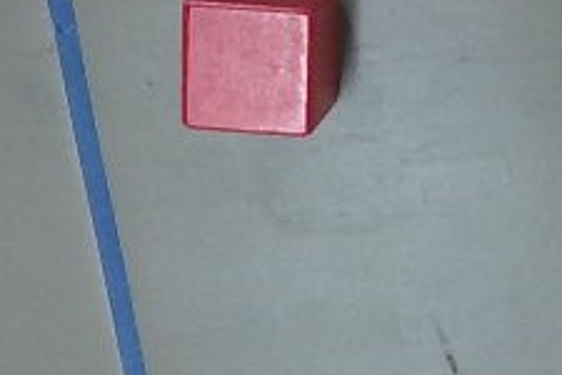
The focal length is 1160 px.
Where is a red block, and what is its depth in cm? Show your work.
Location: (266, 48)
Edges: (183, 54), (340, 64)
Size in the image = √((340 − 183)² + (64 − 54)²) = 157 px
Physical size ≈ 6.1 cm
Distance from the camera = focal length × physical size / size in the image = 1160 × 6.1 / 157 = 45.1 cm
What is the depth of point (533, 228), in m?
0.48
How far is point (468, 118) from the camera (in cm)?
47.0
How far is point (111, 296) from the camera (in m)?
0.50
